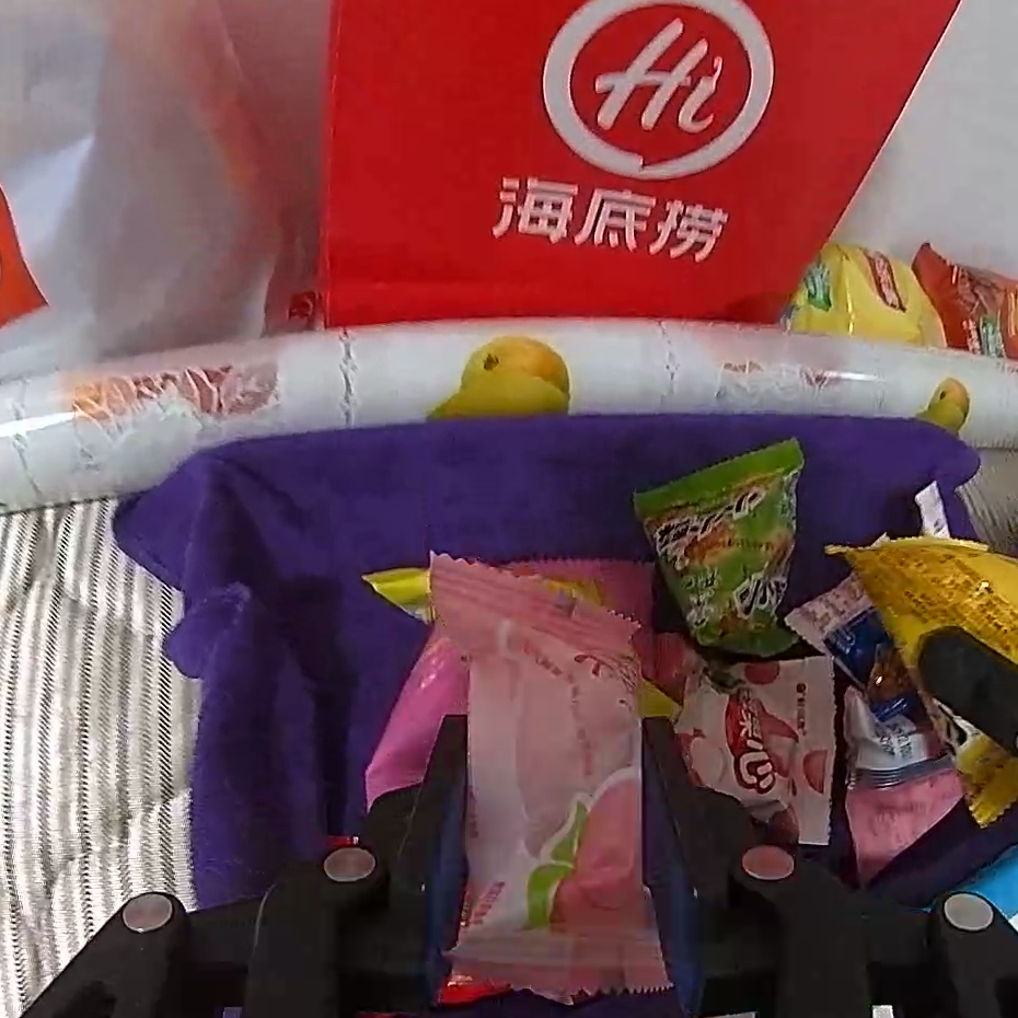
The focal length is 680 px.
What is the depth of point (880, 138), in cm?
21.8
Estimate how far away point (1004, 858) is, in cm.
18.0
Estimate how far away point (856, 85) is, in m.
0.194
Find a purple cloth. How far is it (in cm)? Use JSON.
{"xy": [304, 573], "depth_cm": 21.9}
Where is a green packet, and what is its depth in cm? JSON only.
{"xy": [720, 562], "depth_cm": 22.6}
